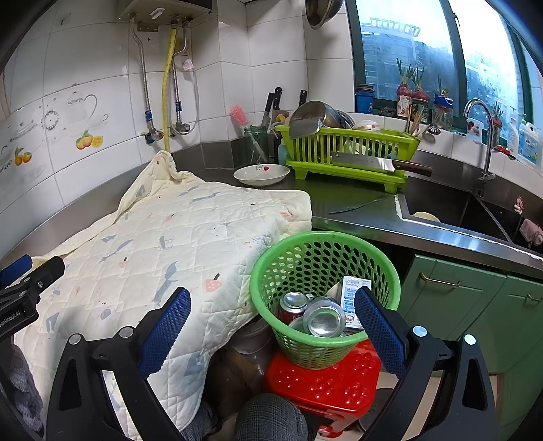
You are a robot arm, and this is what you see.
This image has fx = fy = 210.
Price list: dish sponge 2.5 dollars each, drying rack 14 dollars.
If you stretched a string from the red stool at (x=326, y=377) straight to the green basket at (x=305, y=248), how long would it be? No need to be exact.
32 centimeters
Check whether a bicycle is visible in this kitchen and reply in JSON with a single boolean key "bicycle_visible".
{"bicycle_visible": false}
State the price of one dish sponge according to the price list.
One dish sponge costs 2.5 dollars.
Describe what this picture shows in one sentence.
A kitchen with a cloth-covered surface on the left, a dark counter with a sink by the window, and a round green basket of cans in the middle, with black robotic grippers at the lower edges.
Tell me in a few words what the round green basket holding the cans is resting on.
a red plastic stool
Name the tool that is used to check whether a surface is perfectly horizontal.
a spirit level
